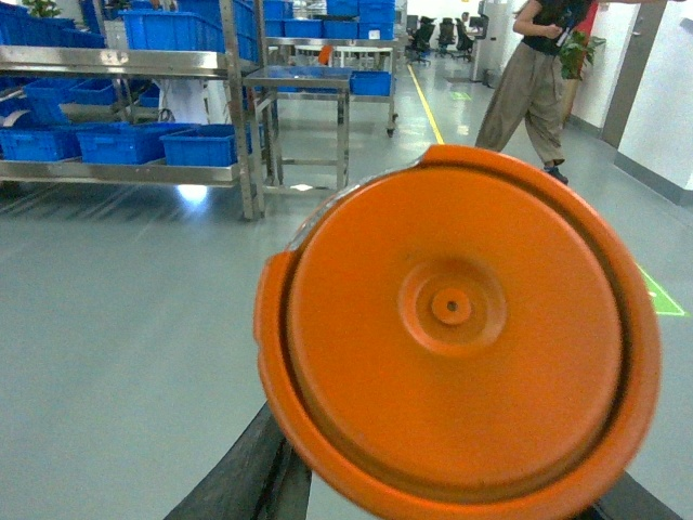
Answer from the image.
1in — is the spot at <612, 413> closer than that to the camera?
no
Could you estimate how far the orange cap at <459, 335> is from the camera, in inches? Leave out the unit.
2.7
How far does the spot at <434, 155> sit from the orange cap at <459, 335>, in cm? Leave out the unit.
2.8
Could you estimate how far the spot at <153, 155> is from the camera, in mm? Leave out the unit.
2409
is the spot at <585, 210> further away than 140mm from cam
no
